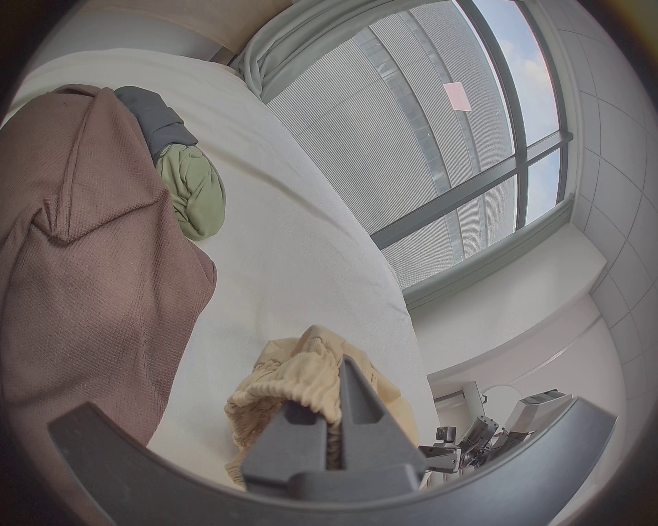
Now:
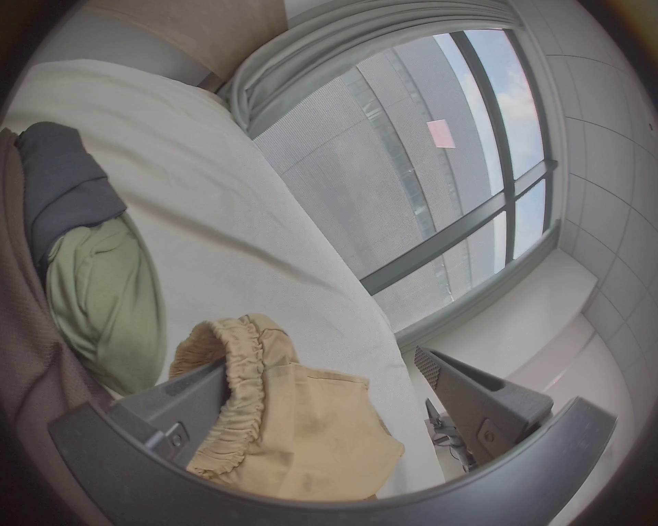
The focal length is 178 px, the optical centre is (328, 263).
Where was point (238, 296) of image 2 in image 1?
[267, 208]
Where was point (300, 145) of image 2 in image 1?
[312, 106]
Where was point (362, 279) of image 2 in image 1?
[371, 234]
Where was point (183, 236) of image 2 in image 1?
[230, 166]
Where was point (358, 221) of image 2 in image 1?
[369, 178]
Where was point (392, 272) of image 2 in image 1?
[401, 228]
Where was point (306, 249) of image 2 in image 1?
[318, 195]
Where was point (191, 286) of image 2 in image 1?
[238, 195]
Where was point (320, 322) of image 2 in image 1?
[328, 246]
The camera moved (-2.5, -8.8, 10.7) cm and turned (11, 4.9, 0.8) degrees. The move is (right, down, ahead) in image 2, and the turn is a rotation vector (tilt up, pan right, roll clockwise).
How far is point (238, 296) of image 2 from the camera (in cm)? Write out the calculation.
Same point in image 1: (267, 208)
Lens distortion: too large to triangulate
Depth by eye ≈ 23.0 cm
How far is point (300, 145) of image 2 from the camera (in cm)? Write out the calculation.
Same point in image 1: (312, 106)
Lens distortion: too large to triangulate
Depth by eye ≈ 85.7 cm
